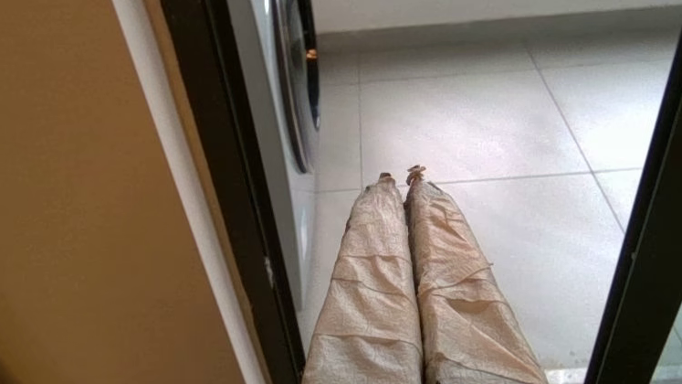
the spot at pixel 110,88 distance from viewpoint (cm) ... 41.7
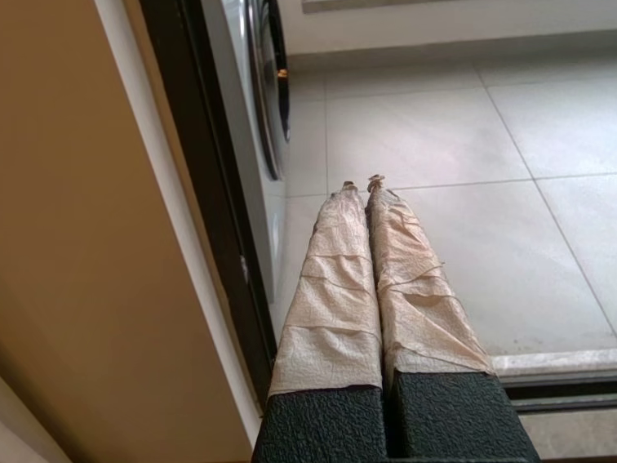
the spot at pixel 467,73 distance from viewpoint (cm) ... 177.2
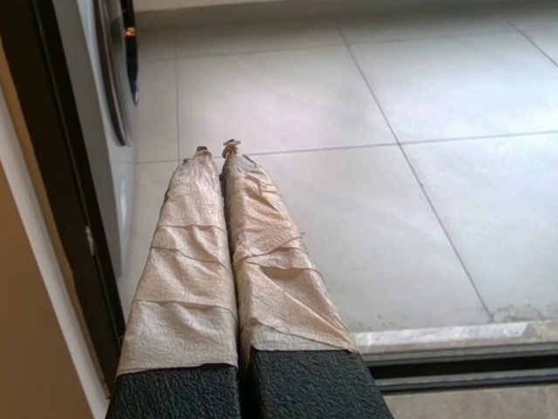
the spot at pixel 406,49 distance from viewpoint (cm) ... 176.2
